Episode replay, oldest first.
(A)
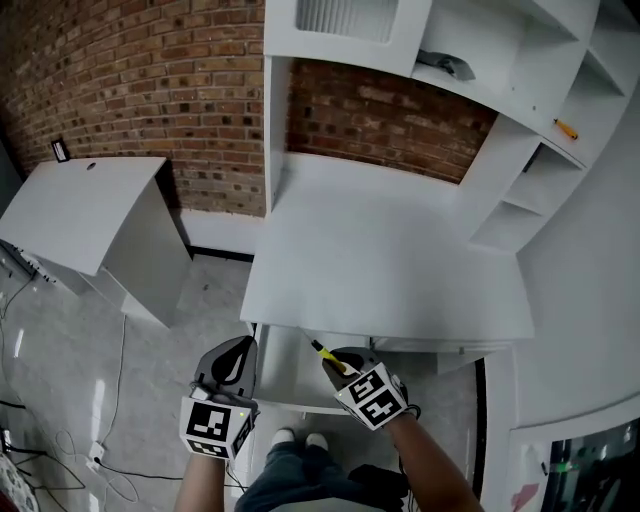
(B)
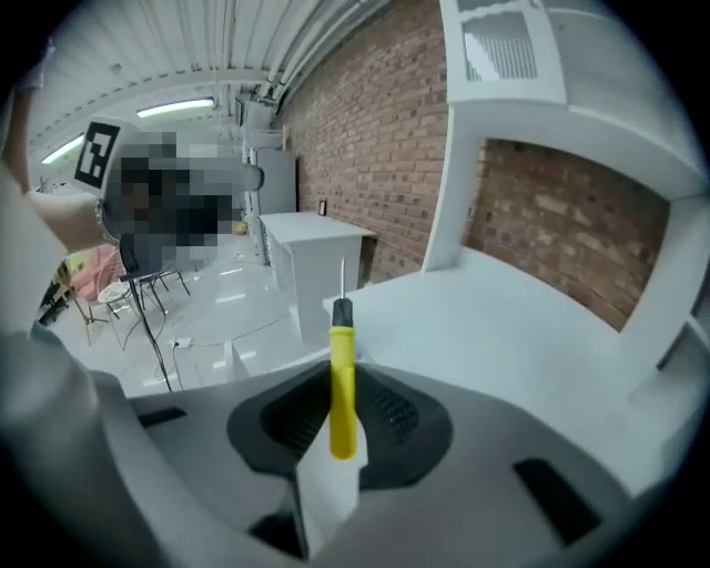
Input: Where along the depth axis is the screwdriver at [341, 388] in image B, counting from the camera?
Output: 101 mm
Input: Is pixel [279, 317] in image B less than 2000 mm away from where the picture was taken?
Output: yes
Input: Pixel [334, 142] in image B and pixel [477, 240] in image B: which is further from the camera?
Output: pixel [334, 142] in image B
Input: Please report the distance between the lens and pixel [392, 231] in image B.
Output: 975 mm
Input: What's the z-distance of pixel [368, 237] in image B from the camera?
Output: 1166 mm
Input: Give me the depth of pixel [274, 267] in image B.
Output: 1630 mm
